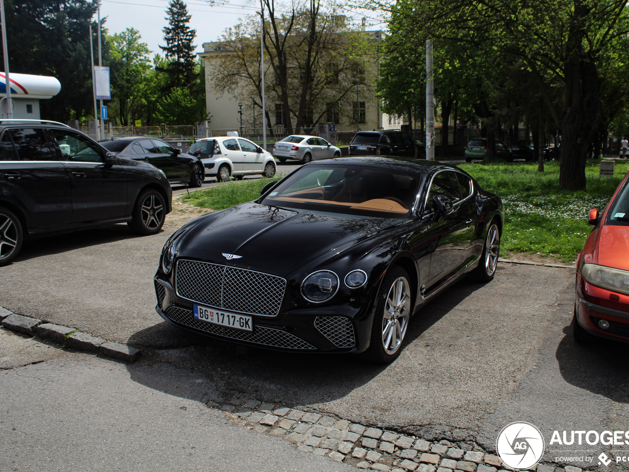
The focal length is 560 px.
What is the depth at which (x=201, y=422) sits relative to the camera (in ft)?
11.2

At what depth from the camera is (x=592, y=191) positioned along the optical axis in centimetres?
1388

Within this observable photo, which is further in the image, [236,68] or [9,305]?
[236,68]

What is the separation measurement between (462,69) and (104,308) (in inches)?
598

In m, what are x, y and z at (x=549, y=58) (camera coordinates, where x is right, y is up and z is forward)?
(5.55, 4.19, 13.18)

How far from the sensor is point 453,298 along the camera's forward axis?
615 cm

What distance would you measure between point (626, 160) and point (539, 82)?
3106cm

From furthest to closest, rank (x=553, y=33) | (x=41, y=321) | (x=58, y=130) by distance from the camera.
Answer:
(x=553, y=33) → (x=58, y=130) → (x=41, y=321)

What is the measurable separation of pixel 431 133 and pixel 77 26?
148ft

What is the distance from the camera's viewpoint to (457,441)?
3.24 m

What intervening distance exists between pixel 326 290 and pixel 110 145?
13081 millimetres

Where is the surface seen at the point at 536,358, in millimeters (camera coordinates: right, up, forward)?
(1755, -966, 4415)

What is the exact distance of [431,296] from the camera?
5.11 m

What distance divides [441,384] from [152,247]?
5.62m

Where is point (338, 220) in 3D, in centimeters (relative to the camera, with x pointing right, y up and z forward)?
(21, 13, 480)

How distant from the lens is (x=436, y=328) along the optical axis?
5.14 m

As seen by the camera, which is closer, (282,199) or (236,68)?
(282,199)

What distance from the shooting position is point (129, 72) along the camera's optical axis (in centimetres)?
7521

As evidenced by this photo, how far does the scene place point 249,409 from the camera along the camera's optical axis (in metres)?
3.59

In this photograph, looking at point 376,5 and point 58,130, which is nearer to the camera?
point 58,130

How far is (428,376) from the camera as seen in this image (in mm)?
4077

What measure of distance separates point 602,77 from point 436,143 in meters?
32.5

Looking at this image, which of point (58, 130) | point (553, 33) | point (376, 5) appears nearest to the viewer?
point (58, 130)
